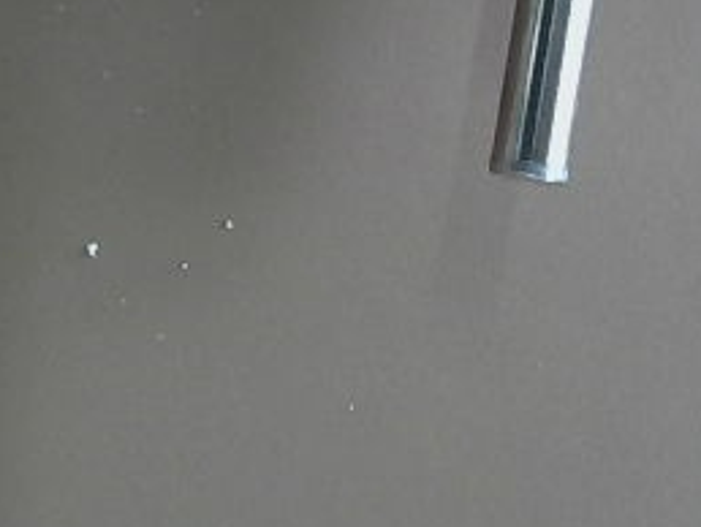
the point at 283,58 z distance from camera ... 0.334 metres
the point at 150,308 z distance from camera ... 0.342 metres
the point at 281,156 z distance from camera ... 0.338 metres
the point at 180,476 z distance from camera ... 0.350 metres
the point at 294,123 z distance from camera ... 0.337 metres
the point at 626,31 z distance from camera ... 0.343 metres
